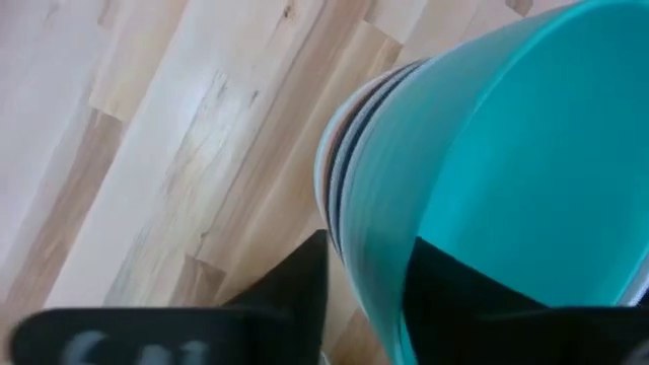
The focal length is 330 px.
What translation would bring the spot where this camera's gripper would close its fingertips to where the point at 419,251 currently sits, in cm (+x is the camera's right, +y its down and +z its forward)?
(1.4, -0.2, -2.4)

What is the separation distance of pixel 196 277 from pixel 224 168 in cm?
10.8

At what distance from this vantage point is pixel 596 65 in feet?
0.416

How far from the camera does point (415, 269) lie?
0.270 ft

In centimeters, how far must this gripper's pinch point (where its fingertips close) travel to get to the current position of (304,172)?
19.9

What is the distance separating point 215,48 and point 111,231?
0.615 feet

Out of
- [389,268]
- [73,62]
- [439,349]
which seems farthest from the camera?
[73,62]

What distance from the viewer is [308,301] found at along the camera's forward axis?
68 mm

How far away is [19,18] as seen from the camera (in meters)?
0.257

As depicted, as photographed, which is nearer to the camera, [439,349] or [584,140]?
[439,349]

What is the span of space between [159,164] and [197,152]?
0.034 metres

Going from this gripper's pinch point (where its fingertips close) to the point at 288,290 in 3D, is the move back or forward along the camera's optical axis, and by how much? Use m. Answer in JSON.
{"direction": "back", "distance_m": 0.045}

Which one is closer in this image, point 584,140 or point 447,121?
point 447,121

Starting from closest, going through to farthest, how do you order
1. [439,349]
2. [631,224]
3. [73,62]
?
[439,349] < [631,224] < [73,62]

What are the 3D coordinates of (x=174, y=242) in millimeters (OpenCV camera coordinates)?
(-140, 53, 301)

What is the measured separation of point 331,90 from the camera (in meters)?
0.294

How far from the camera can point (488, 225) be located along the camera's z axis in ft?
0.574

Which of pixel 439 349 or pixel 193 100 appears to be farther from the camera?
pixel 193 100

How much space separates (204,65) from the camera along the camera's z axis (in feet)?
0.913

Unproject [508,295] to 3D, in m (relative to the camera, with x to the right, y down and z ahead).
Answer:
(0.034, 0.021, 0.061)

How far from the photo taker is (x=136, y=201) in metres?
0.291

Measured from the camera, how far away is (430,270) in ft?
0.247

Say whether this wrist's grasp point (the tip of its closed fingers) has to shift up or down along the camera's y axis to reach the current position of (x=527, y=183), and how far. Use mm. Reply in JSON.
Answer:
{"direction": "up", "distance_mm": 20}

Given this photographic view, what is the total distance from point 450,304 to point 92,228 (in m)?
0.326

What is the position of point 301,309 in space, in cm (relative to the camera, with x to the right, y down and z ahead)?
(-0.5, 2.3, 6.1)

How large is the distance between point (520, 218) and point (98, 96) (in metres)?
0.324

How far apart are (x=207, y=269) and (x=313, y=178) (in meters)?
0.132
